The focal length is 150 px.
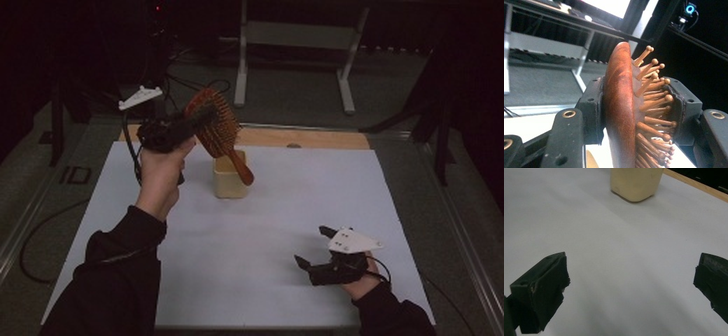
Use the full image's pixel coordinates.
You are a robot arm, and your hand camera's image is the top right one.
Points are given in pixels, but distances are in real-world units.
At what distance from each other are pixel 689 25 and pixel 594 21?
811 millimetres

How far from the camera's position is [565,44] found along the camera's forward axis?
1.641 m

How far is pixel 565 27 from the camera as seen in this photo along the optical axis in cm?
161.0

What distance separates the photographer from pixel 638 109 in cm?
8.7

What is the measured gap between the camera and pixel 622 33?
122.2cm

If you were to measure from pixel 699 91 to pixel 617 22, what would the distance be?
4.642ft

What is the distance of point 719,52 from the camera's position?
103.3cm

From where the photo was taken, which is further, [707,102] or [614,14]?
[614,14]

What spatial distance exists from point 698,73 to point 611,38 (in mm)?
1464

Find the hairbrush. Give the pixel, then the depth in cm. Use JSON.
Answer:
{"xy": [625, 115], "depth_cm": 7.4}

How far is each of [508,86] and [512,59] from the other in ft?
1.682

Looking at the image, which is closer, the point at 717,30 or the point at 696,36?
the point at 717,30

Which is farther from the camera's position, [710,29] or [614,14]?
[614,14]

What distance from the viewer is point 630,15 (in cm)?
227.6

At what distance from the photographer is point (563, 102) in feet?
4.785

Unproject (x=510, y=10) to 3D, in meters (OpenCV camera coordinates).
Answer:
(-0.853, -0.593, 1.243)

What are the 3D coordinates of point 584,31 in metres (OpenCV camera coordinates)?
(-0.349, -0.573, 1.675)

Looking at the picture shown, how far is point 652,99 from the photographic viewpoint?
0.094 m
